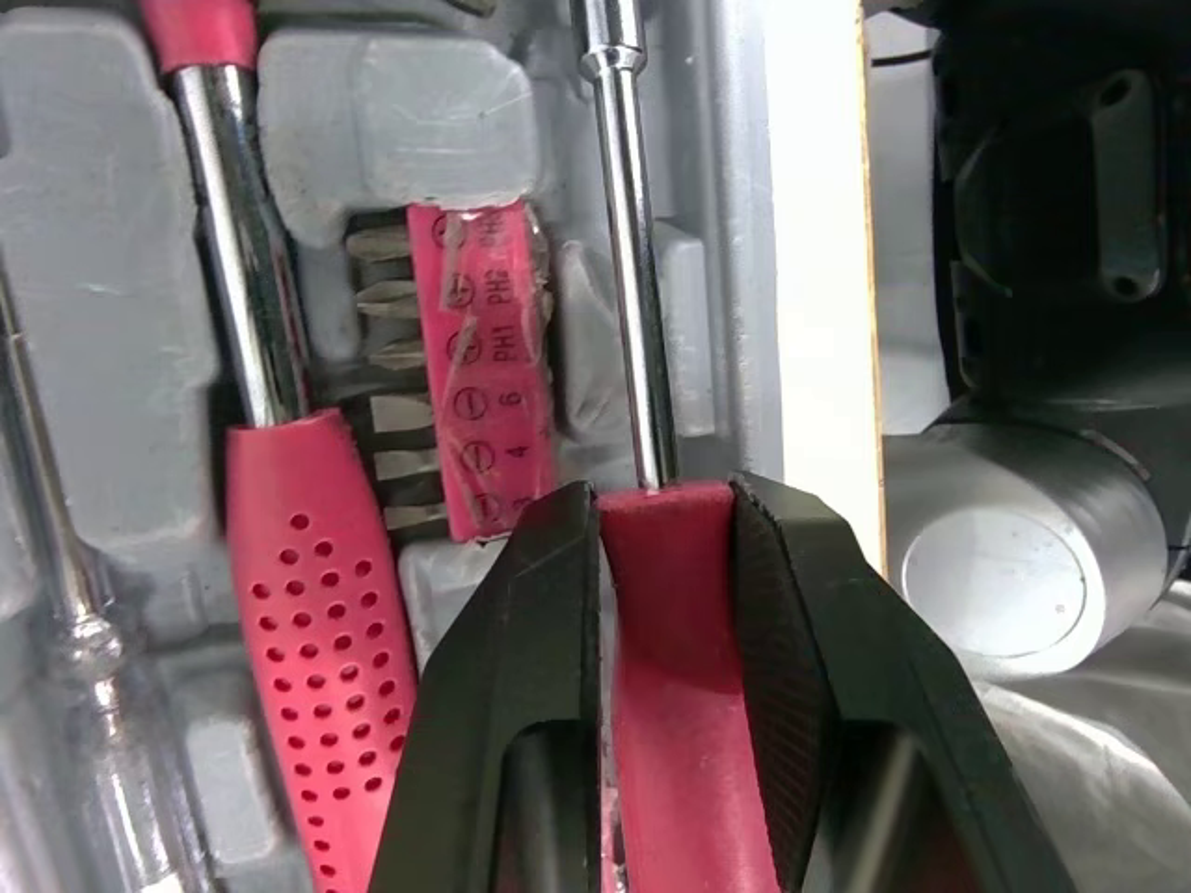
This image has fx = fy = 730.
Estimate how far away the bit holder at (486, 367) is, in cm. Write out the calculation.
Physical span ≈ 1.7 cm
Edge pixels: (426, 376), (545, 359)
Span in the image = √((545 - 426)² + (376 - 359)²) = 120 px
Distance from the camera = focal length · physical span / span in the image = 730 · 1.7 / 120 = 10.3 cm
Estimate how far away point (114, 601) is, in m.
0.099
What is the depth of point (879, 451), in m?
0.138
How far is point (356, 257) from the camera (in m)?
0.099
